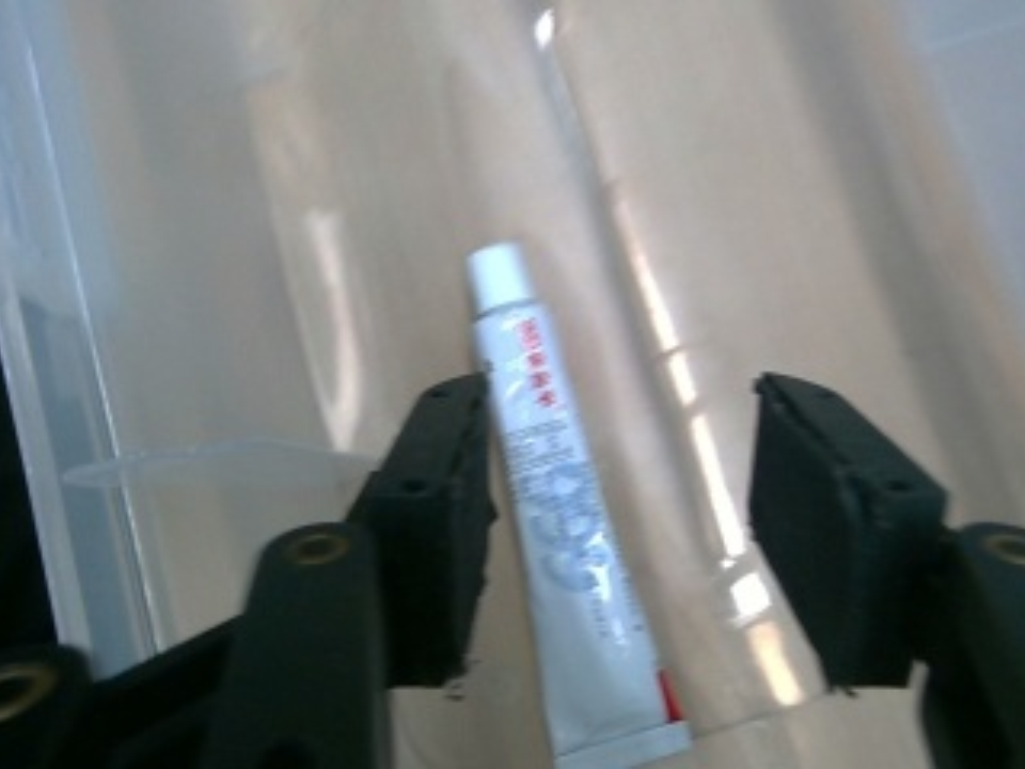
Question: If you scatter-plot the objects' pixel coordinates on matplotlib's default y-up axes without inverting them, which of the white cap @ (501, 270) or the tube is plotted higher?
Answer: the tube

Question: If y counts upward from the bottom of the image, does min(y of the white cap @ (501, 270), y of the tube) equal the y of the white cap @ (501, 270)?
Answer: no

